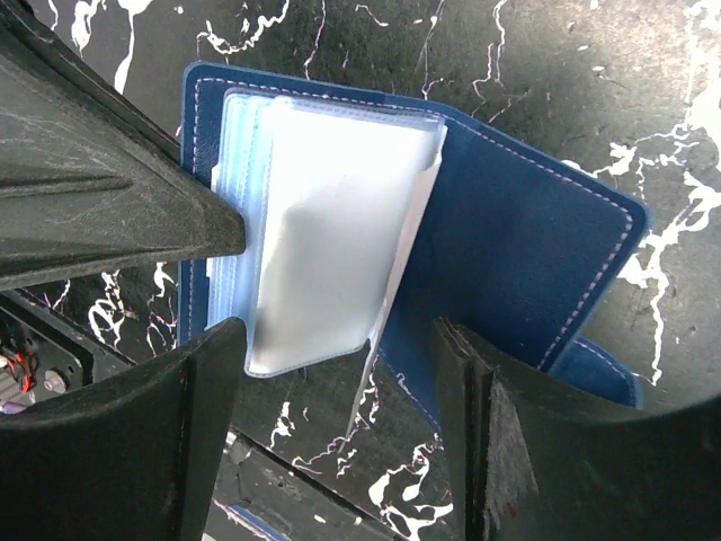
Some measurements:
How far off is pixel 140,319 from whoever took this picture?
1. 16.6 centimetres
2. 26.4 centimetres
2. 26.4 centimetres

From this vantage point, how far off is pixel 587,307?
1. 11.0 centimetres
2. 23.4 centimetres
1. 11.0 centimetres

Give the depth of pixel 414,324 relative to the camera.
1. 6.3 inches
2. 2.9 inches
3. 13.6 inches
1. 6.3 inches

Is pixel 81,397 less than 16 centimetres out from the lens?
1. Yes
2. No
1. Yes

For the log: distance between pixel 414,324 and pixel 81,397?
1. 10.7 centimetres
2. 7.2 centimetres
1. 10.7 centimetres

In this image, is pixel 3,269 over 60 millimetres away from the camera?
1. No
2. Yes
2. Yes

